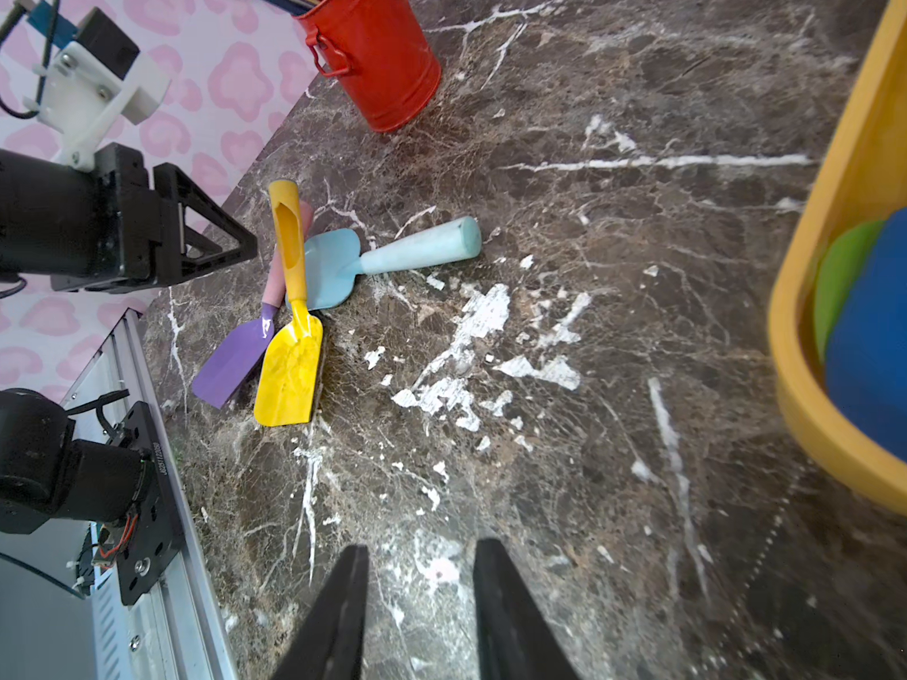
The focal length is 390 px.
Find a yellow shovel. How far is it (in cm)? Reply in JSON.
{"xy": [289, 375], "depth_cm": 32.4}
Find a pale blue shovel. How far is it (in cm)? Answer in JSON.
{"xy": [446, 243], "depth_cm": 25.7}
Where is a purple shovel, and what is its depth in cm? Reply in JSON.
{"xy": [239, 353], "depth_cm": 36.0}
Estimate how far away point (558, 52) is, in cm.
31.3
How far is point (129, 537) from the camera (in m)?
0.346
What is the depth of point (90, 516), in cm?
34.1
